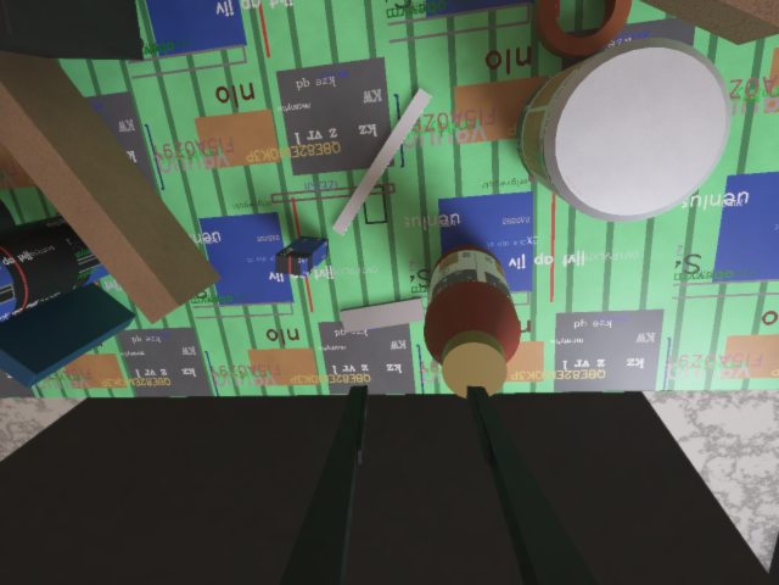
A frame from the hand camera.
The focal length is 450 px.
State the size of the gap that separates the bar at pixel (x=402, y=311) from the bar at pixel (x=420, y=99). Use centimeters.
5.8
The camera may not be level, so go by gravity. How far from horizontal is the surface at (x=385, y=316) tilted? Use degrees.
0
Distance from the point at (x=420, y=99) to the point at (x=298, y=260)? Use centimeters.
13.0
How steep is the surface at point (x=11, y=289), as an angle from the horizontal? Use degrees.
90
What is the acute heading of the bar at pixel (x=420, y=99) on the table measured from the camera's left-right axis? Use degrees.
56
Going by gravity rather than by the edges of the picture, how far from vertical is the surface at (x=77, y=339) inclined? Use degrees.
0
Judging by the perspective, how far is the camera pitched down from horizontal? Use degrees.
68
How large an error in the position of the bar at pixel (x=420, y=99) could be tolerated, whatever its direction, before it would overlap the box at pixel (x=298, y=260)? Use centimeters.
0.9
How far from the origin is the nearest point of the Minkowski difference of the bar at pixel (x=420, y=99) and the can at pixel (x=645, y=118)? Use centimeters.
5.7
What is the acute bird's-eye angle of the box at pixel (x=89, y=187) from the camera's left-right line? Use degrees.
57
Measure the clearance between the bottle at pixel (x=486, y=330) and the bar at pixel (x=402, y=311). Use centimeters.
1.1
